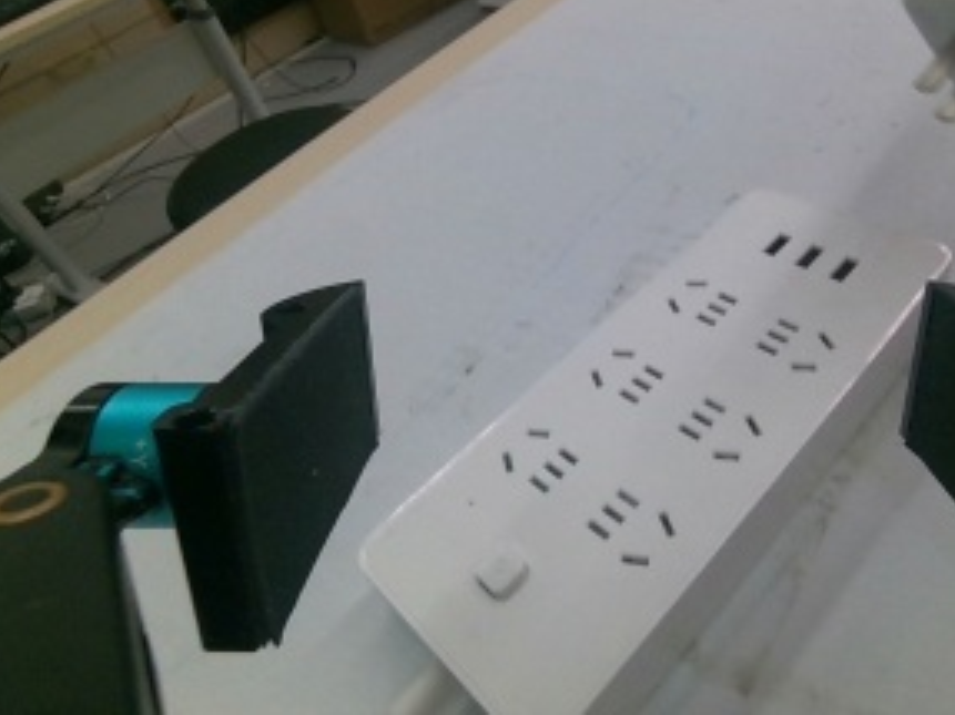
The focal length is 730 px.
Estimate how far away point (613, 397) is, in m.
0.241
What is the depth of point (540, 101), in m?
0.470
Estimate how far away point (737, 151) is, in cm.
38.4
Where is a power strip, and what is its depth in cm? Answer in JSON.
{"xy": [557, 560], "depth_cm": 20.2}
